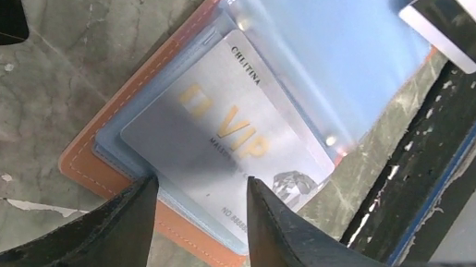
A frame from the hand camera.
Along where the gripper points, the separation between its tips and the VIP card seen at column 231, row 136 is 16 millimetres.
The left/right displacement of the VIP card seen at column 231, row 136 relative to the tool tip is 12 millimetres right.
